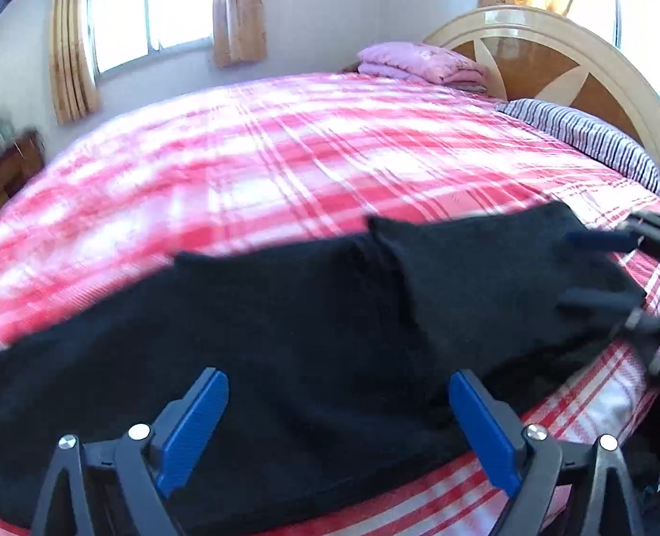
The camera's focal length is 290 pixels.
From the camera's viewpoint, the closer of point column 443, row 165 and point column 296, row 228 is point column 296, row 228.
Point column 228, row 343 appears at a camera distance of 14.2 centimeters.
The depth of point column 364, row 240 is 19.2 centimeters.
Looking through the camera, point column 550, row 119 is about 61.4 centimeters away.
